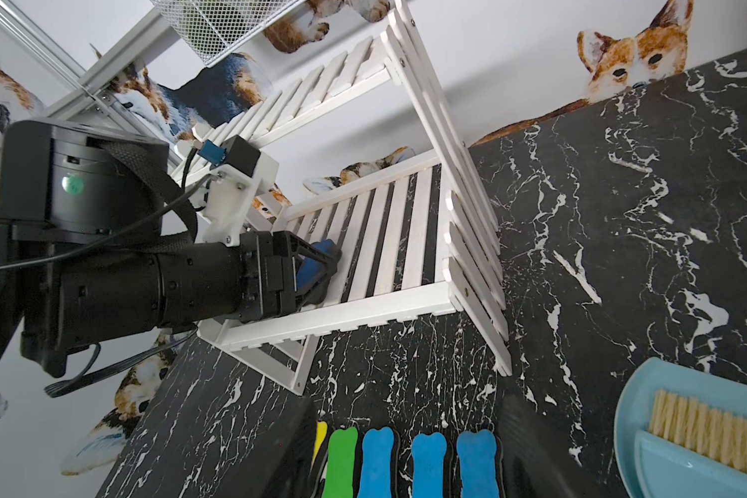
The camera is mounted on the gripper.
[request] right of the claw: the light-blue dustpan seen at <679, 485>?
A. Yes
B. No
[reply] A
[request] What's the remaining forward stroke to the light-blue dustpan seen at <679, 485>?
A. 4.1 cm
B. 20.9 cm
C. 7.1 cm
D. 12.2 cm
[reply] C
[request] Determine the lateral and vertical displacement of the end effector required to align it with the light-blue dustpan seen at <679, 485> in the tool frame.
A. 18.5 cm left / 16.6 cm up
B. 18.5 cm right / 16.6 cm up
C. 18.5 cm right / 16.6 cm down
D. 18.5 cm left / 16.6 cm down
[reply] C
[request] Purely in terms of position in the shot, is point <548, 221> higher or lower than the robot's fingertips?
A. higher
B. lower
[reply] A
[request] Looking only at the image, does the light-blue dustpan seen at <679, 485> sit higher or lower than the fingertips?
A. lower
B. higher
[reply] A
